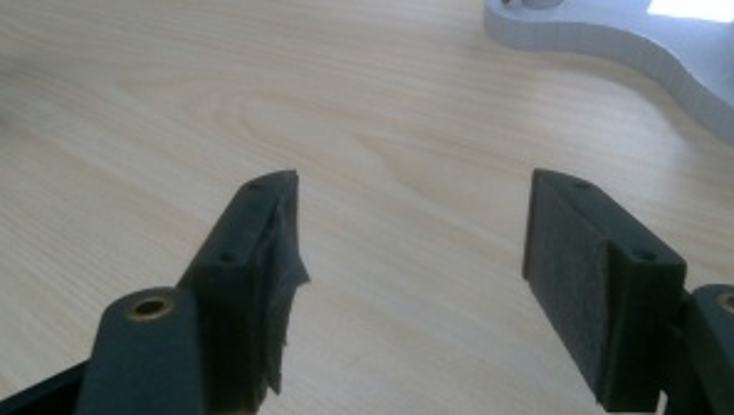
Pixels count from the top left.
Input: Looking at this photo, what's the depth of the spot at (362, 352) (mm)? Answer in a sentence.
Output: It's roughly 164 millimeters from the lens.
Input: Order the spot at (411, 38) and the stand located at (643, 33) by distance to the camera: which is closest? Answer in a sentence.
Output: That would be the stand located at (643, 33).
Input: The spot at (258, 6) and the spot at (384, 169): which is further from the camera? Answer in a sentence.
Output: I'd go with the spot at (258, 6).
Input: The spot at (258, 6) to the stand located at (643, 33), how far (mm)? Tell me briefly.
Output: roughly 236 millimeters
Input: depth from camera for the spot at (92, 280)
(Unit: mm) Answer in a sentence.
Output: The depth is 200 millimeters.
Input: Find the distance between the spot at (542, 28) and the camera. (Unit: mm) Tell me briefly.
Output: 257 millimeters.
